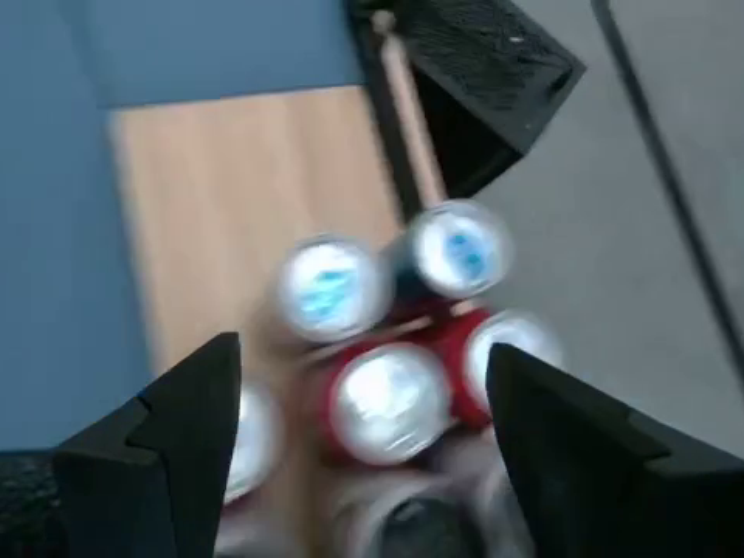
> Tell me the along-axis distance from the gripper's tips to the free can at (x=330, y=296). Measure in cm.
Still 13.2 centimeters.
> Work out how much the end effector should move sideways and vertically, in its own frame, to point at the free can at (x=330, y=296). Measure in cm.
Go 0.7 centimeters to the left and 3.7 centimeters down.
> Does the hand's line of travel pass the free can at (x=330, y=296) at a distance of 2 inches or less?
yes
